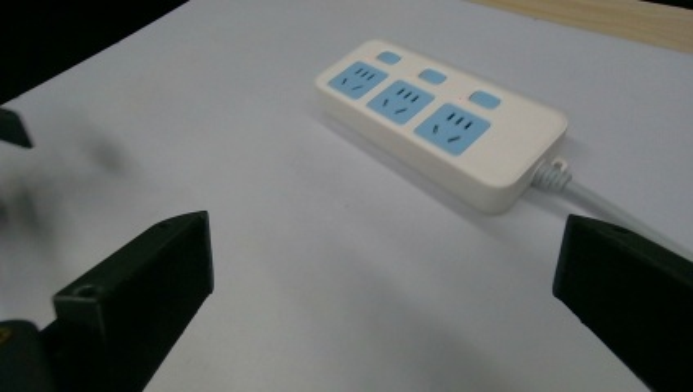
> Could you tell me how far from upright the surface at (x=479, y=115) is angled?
89°
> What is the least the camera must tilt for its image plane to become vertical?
53°
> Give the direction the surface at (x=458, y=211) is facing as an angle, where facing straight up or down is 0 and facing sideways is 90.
0°
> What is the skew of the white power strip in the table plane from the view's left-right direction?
47°
